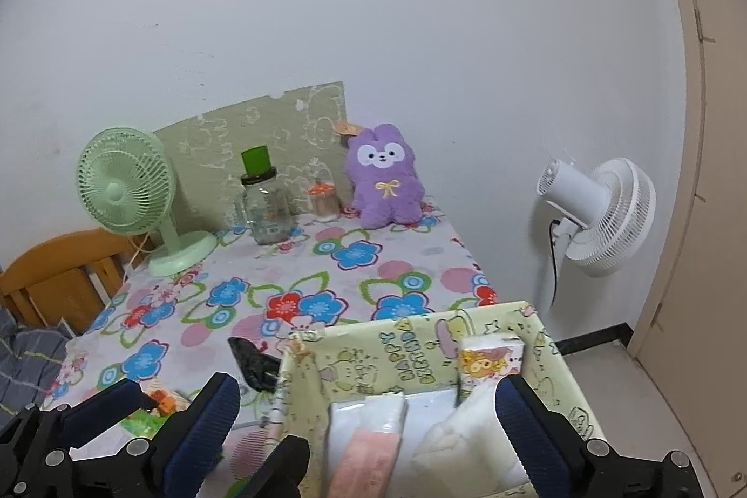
Q: In normalised coordinates running from -1 at the left edge to +1 at the right edge, is the white fan's horizontal coordinate positive or negative?
A: positive
Q: If a push sent the purple plush sliding away from the white fan, which direction would it head from the camera's viewpoint, left or right?
A: left
